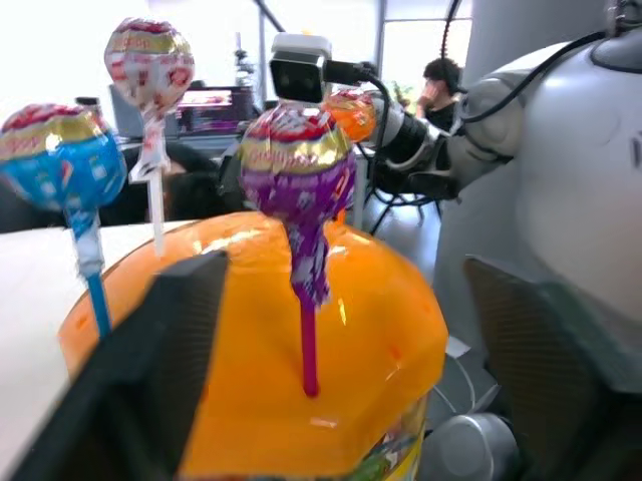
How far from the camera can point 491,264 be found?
3.73 inches

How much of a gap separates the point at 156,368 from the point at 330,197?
2.60 inches

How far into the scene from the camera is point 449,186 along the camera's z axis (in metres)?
0.43

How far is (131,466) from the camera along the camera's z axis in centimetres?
6.5

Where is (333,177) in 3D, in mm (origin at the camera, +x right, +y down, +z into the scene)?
(4, -18, 112)

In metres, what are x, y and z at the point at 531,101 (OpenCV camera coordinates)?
(0.180, -0.120, 0.335)

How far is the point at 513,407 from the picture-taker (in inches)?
3.24

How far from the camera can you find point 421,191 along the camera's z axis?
0.44m

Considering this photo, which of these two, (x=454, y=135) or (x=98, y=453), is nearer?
(x=98, y=453)

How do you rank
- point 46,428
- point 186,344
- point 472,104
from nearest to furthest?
point 46,428, point 186,344, point 472,104

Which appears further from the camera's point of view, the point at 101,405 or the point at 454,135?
the point at 454,135

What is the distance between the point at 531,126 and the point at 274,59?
0.730ft

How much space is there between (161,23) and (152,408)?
0.14 m

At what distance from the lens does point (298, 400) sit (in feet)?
0.44

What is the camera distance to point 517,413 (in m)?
0.08

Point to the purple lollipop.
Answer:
[296,166]

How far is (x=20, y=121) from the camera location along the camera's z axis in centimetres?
13.9

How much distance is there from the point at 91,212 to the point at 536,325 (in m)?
0.15
